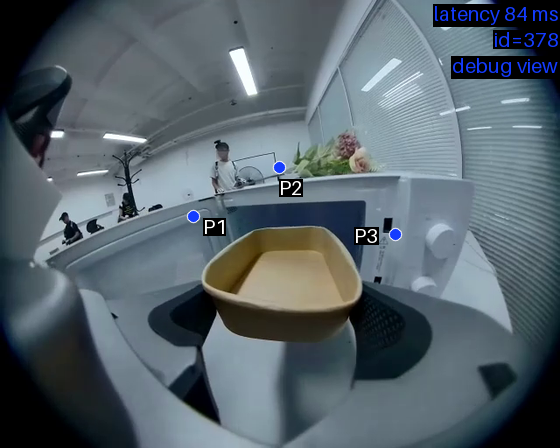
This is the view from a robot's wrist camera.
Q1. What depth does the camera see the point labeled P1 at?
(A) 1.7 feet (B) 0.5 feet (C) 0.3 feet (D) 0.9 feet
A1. (D) 0.9 feet

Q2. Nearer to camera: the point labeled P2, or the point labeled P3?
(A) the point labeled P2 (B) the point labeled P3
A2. (B) the point labeled P3

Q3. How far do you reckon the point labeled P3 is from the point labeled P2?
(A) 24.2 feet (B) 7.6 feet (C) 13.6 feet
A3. (C) 13.6 feet

